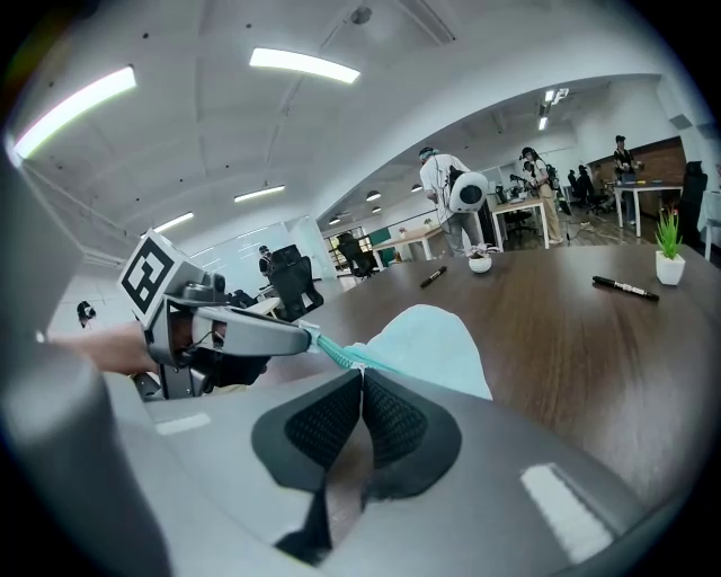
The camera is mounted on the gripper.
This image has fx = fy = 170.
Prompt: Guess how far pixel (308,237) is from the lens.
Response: About 494 centimeters.

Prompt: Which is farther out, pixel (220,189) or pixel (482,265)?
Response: Pixel (220,189).

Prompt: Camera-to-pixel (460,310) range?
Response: About 31 centimeters.

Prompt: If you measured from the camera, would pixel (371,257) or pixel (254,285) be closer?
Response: Pixel (371,257).

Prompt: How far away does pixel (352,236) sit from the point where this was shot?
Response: About 292 centimeters.

